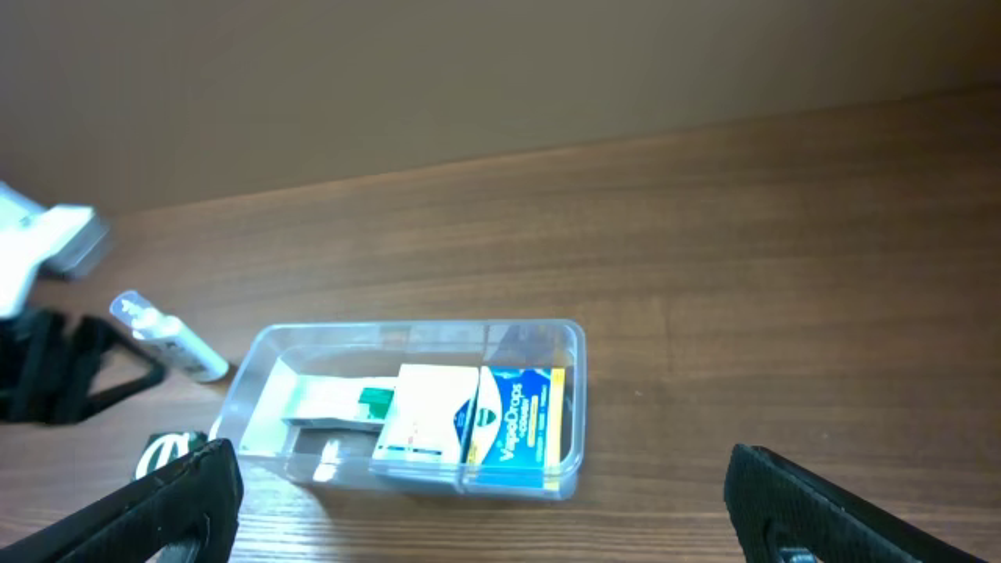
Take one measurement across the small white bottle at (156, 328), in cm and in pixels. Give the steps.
Physical size ≈ 13.8 cm
Edges: (118, 297), (218, 378)
Size in pixels = √((218 - 118)² + (378 - 297)²) = 129 px
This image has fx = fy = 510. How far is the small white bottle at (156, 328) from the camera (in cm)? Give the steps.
Depth = focal length · physical size / size in pixels = 510 · 13.8 / 129 = 54.6 cm
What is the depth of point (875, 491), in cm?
38.6
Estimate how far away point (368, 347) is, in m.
0.509
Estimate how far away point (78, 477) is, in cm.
54.6
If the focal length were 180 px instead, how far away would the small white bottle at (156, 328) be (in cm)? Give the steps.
Depth = focal length · physical size / size in pixels = 180 · 13.8 / 129 = 19.3 cm
